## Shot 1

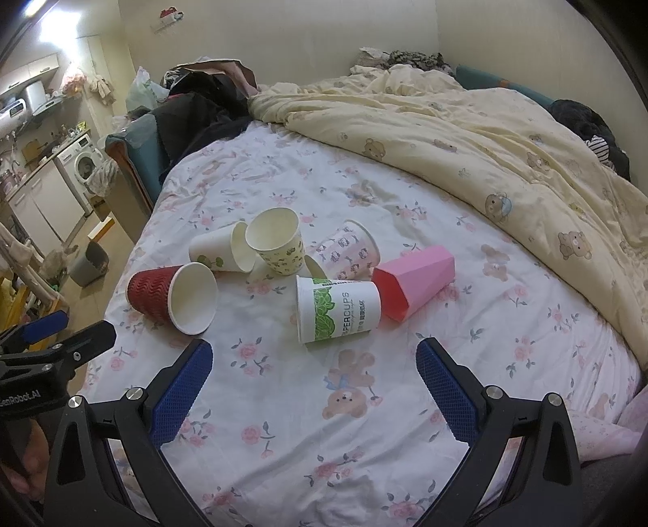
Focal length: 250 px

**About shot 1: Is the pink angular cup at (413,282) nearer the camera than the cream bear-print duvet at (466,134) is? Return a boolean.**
true

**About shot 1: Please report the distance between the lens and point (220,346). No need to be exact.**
Somewhere near 11 inches.

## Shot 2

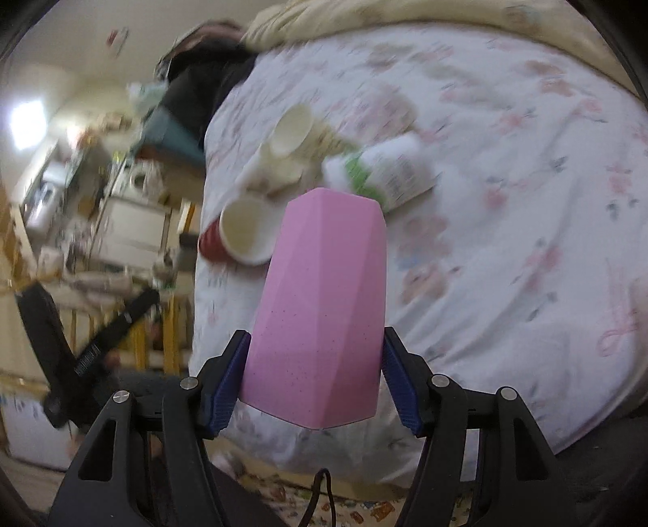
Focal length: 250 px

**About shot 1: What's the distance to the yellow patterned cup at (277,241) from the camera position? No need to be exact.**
Looks like 11 inches.

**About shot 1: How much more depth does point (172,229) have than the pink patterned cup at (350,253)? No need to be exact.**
Around 5 inches, I think.

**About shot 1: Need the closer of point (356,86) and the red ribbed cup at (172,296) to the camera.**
The red ribbed cup at (172,296) is closer.

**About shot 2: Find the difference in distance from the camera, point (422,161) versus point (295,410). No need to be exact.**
About 3 inches.

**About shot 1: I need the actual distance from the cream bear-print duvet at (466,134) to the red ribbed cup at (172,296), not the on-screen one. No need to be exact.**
Straight line: 26 inches.

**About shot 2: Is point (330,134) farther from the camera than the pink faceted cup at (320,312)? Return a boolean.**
true

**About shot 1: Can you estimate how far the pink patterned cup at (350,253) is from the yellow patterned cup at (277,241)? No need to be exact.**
roughly 3 inches

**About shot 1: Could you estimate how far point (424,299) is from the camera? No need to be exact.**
About 10 inches.

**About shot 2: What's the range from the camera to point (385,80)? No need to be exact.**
Roughly 11 inches.

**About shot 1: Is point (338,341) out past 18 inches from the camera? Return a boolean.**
false

